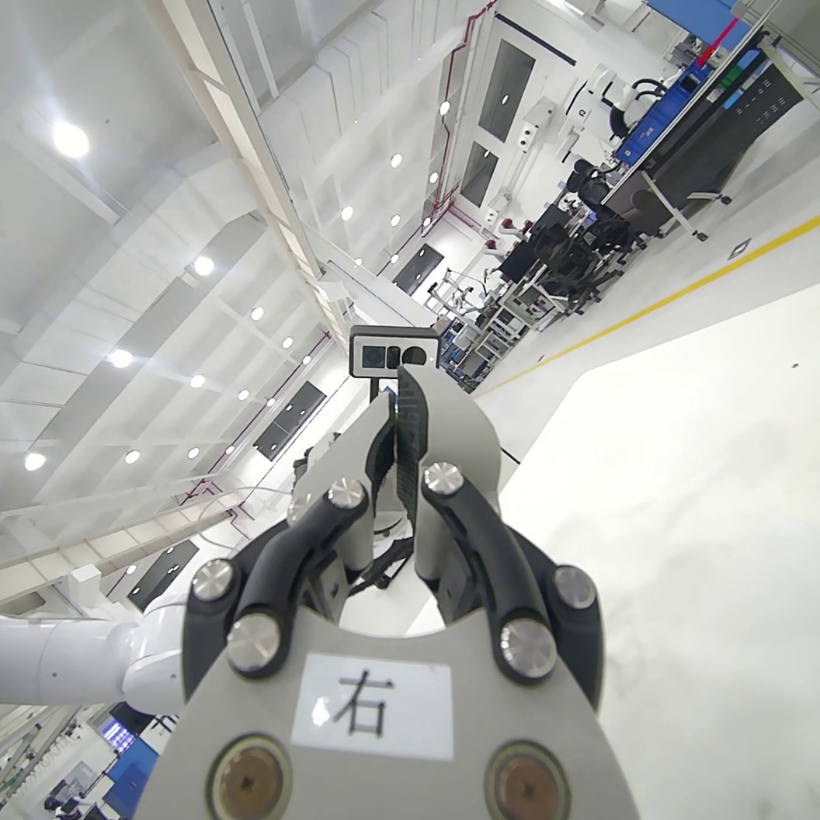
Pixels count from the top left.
Quick question, how long is the white label? Answer in centimetres. A rough figure will do.
2 centimeters.
I'd like the distance from the camera to the white label.
A) 8 centimeters
B) 5 centimeters
B
